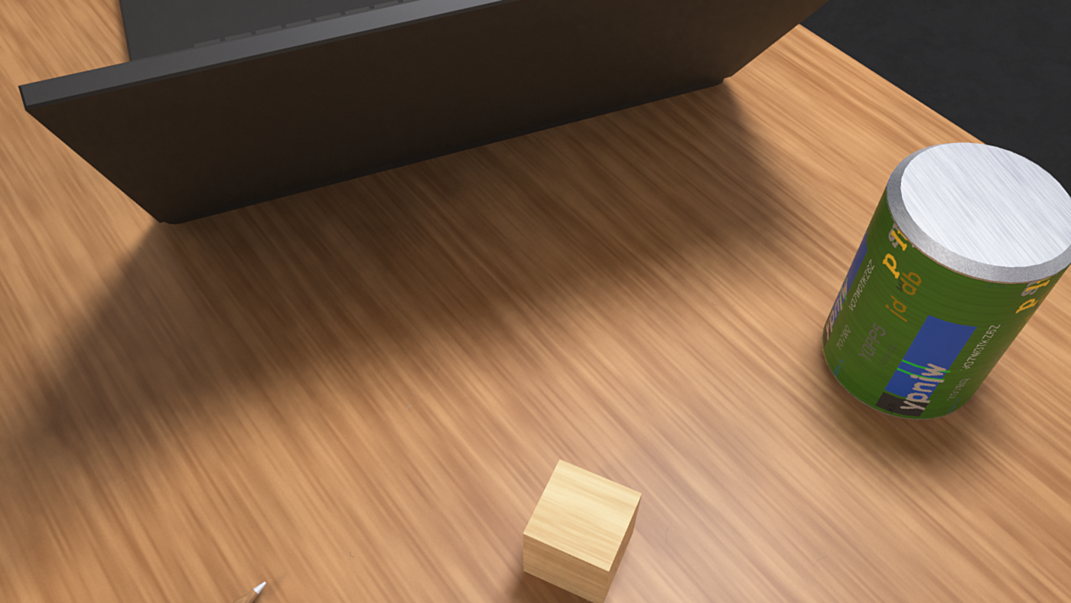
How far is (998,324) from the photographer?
1.182 feet

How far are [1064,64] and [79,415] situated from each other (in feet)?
7.009

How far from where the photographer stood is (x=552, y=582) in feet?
1.231

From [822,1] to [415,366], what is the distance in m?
0.265

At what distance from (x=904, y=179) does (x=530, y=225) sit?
0.199 metres

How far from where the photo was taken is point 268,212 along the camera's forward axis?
0.500 m

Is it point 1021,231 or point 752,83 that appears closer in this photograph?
point 1021,231

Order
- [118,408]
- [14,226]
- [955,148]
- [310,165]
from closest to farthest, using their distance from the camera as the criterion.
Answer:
[955,148] → [118,408] → [310,165] → [14,226]

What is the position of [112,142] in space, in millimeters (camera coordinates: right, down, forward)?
(-155, -58, 335)

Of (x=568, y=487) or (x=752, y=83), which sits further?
(x=752, y=83)

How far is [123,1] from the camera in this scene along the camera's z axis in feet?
1.948

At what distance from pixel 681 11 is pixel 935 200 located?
130 mm

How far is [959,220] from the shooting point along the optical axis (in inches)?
13.80

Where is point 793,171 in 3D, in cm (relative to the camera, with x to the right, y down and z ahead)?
(14.7, -7.4, 52.0)

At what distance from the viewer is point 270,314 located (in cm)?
45.8

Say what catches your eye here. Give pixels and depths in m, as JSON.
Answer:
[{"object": "can", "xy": [946, 278], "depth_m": 0.346}]

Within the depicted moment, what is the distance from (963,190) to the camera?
1.181ft

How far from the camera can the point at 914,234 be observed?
349mm
